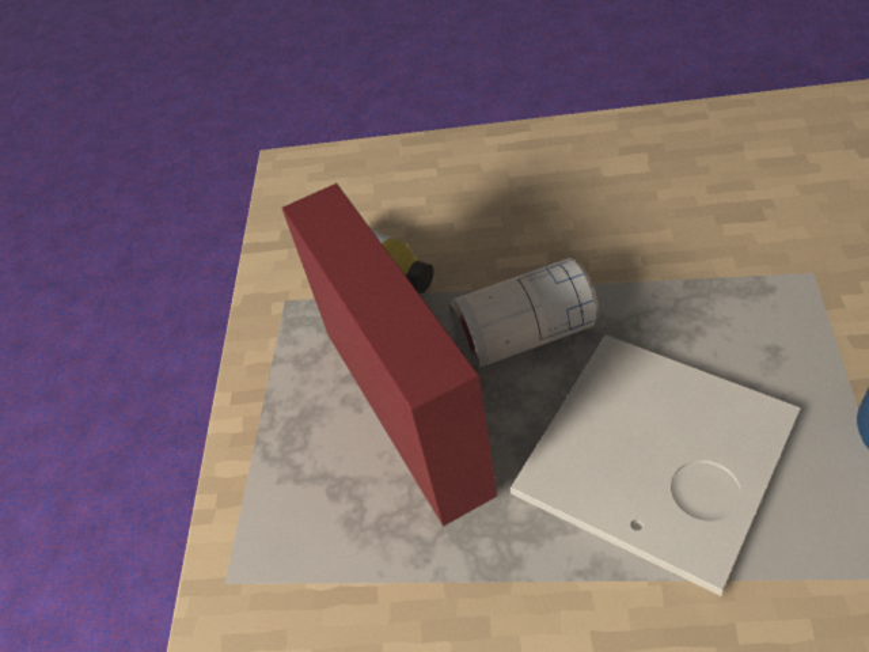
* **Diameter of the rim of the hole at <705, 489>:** 5.3 cm
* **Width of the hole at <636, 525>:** 0.9 cm
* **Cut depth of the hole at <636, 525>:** 0.6 cm
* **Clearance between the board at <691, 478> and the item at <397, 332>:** 1.1 cm
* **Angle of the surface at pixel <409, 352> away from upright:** 90°
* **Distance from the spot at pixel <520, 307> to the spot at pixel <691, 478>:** 19.9 cm
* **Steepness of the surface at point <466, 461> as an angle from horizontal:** 90°
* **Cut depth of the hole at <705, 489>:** 0.4 cm
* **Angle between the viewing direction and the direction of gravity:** 40°
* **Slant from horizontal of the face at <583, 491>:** 0°
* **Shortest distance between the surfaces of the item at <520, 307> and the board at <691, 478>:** 1.3 cm
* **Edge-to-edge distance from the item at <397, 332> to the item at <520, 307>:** 4.3 cm
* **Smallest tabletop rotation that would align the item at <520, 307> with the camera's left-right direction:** 19°
